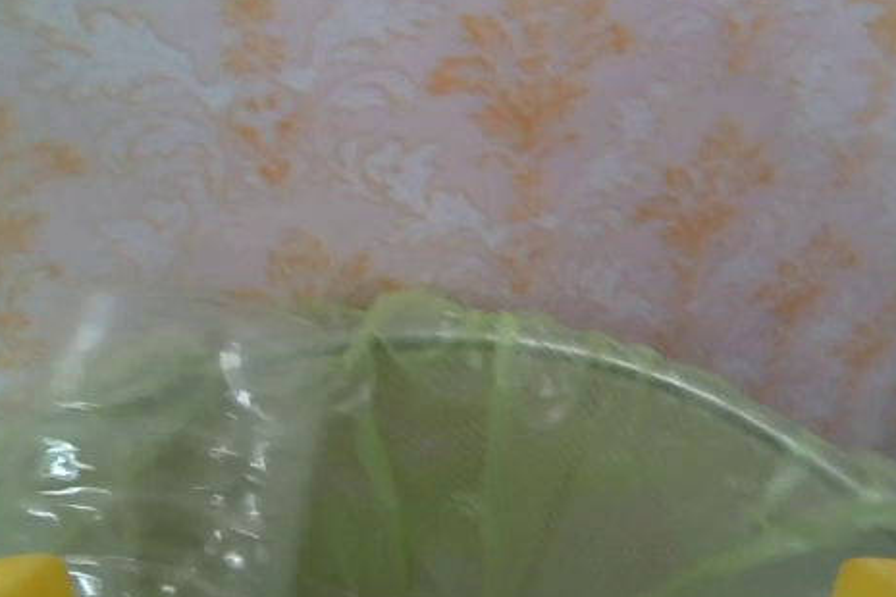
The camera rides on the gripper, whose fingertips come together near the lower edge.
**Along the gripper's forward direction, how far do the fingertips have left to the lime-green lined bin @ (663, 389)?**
10.0 centimetres.

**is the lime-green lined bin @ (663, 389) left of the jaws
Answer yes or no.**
No.

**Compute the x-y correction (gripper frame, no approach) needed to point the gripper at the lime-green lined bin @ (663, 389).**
5.5 centimetres to the right, 3.2 centimetres down.

